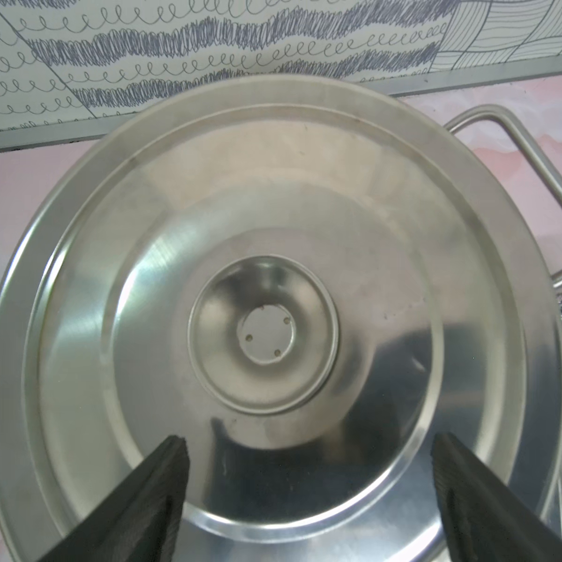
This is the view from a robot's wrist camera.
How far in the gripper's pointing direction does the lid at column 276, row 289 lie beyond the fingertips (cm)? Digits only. 5.4
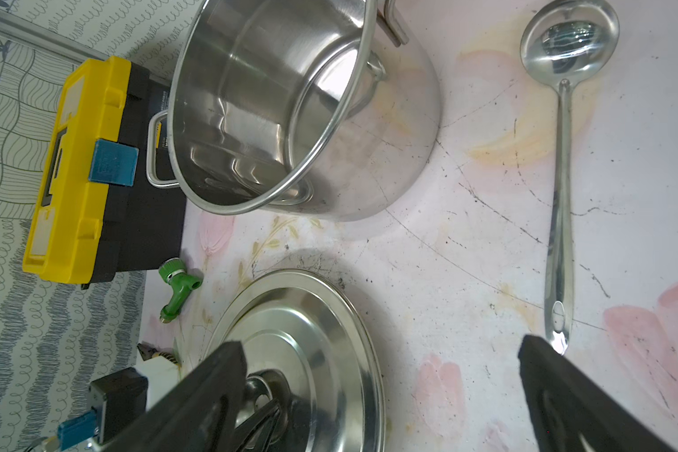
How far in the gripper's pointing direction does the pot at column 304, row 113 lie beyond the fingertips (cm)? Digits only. 39.5
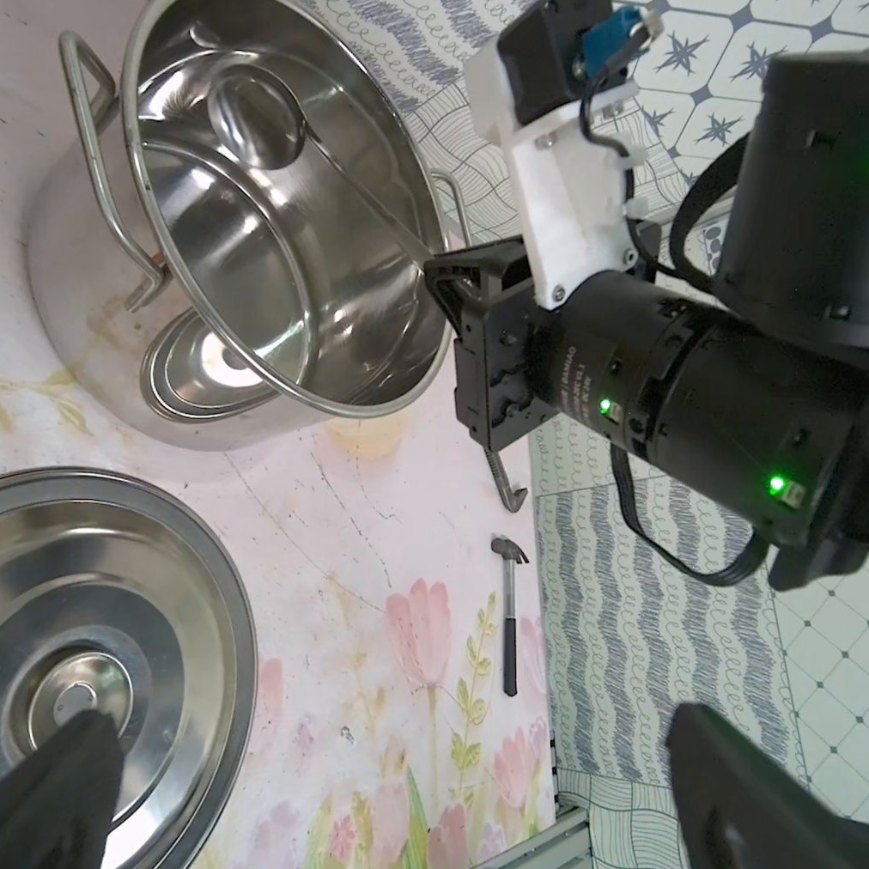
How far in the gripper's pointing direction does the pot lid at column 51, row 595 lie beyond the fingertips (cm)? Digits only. 20.0
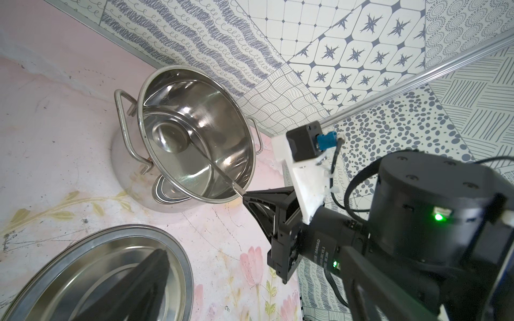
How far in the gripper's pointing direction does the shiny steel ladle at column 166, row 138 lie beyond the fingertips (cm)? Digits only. 27.5
